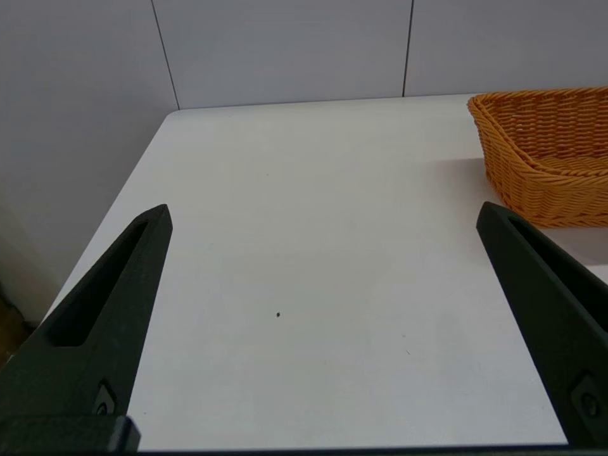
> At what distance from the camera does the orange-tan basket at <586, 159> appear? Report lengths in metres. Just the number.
0.521
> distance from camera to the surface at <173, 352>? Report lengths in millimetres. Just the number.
338
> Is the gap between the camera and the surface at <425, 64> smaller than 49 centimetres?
no
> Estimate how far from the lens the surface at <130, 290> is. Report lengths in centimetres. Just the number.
8.7
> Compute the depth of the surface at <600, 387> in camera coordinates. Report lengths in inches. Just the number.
2.9
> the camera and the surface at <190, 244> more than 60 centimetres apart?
no
